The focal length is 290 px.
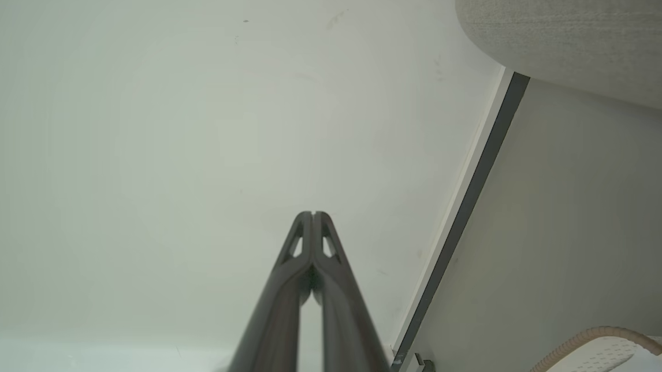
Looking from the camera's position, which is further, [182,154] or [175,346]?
[175,346]

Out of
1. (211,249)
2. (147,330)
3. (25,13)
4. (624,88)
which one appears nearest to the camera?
(624,88)

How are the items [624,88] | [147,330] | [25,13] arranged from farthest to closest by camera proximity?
1. [147,330]
2. [25,13]
3. [624,88]

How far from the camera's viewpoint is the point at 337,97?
1.969 ft

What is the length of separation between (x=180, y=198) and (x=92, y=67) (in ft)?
1.02

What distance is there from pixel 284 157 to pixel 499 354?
26.40 inches

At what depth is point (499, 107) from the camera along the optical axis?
63.6 cm

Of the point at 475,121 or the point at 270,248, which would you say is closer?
the point at 475,121

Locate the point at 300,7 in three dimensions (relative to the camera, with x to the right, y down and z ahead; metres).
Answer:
(-0.056, -0.321, 0.517)

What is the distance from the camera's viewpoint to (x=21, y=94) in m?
0.51

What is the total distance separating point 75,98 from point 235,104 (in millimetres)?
318

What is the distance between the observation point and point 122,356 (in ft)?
3.02

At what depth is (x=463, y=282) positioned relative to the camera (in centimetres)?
78.5

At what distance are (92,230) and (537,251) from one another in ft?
3.38

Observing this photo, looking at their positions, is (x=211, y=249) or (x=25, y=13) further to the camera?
(x=211, y=249)

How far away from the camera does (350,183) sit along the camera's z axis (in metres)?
0.70

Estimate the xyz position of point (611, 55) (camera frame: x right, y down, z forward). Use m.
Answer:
(0.182, -0.085, 0.187)

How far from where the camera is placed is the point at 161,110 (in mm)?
568

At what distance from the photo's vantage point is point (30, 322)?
799 millimetres

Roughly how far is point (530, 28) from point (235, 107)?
502mm

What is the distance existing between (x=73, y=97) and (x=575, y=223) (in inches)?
38.47

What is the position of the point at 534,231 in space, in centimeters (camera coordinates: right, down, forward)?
(41.5, 9.4, 58.6)

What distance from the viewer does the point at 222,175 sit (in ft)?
2.13
